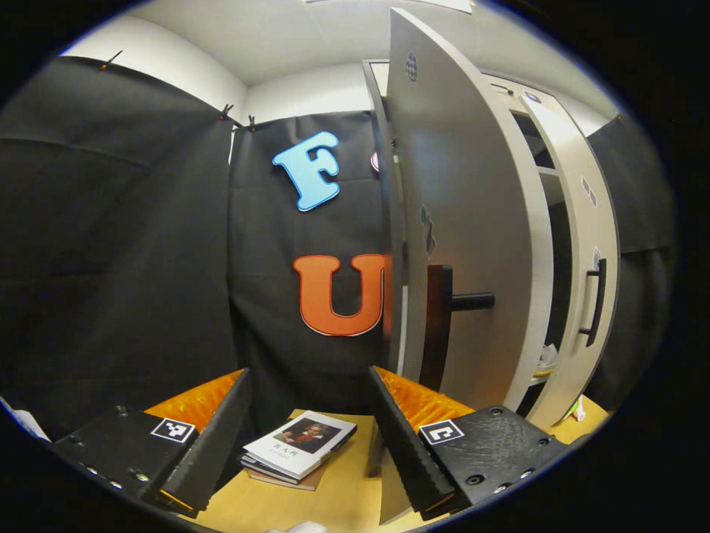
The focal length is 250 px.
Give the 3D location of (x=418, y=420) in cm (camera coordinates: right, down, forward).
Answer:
(3.2, 7.8, 8.6)

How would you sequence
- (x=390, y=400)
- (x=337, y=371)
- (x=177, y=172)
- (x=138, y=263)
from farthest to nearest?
(x=337, y=371), (x=177, y=172), (x=138, y=263), (x=390, y=400)

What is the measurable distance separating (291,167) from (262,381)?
0.961 m

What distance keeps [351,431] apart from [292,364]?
358 mm

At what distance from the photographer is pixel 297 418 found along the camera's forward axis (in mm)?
576

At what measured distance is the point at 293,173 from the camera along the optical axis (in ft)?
2.812

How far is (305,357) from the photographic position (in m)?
0.787

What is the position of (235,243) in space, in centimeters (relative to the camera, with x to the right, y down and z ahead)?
(-42.9, -9.7, 79.7)

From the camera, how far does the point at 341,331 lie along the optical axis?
79.0 cm

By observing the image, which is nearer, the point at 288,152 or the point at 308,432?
the point at 308,432

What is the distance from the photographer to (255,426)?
79.0cm

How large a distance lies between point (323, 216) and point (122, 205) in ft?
2.201

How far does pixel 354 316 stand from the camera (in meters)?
0.796

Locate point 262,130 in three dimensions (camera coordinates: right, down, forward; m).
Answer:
(-0.386, -0.691, 0.863)

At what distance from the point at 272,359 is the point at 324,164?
85.9cm

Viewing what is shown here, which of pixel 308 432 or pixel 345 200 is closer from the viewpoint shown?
pixel 308 432

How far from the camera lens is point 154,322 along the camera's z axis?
48.7 cm

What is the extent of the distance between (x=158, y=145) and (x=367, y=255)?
82.2 cm

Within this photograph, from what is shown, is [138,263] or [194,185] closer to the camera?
[138,263]

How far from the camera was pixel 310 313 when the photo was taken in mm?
802

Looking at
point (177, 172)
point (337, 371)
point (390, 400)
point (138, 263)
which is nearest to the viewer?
point (390, 400)

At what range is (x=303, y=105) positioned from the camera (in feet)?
3.741

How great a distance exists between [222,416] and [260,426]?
42.41 inches
